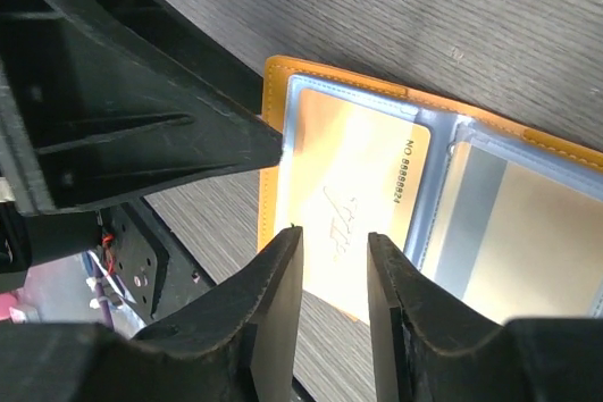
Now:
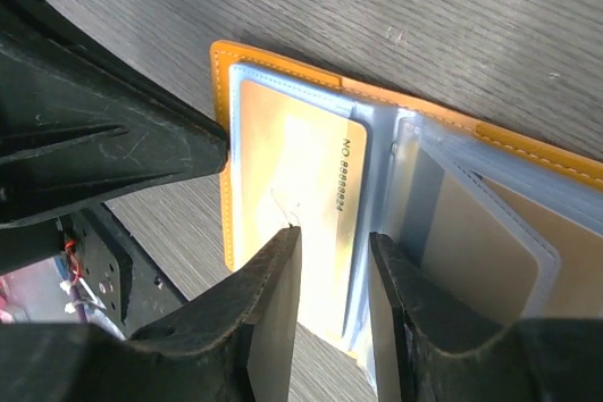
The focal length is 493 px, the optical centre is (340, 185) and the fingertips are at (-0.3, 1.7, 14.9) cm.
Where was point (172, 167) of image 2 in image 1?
[231, 159]
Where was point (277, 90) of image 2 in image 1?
[339, 97]
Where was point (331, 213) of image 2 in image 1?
[387, 205]
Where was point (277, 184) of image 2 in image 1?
[330, 182]
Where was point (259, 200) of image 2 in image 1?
[308, 197]
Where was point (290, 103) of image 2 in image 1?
[351, 109]
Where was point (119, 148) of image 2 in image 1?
[183, 137]
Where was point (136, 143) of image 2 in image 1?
[200, 133]
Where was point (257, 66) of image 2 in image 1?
[317, 77]
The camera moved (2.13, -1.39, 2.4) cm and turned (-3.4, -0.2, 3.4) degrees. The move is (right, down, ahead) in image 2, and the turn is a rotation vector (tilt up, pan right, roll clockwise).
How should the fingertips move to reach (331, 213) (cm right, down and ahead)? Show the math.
Match in image 1: (387, 205)
Lens distortion: small
Corrected for the turn = (387, 205) rotated by (3.4, 0.2, -3.4) degrees = (389, 173)
Disparity in x = 389 − 331 = 58 px
Pixels from centre = 389 − 340 = 49 px
Depth = (focal length × move right − pixels from centre × move ahead) ÷ disparity = (493 × 2.13 − 49 × 2.4) ÷ 58 = (1050.09 − 117.6) ÷ 58 = 932.49 ÷ 58 = 16.1 cm
Right of the camera = (x − centre x) × depth ÷ focal length = (331 − 340) × 16.1 ÷ 493 = -0.3 cm
Down from the camera = (y − centre y) × depth ÷ focal length = (213 − 185) × 16.1 ÷ 493 = 0.9 cm
From the fingertips = (right, down, depth) − fingertips = (-0.3, 0.9, 16.1) − (-0.3, 1.7, 14.9) = (0.0, -0.8, 1.2) cm
Between the fingers? maybe
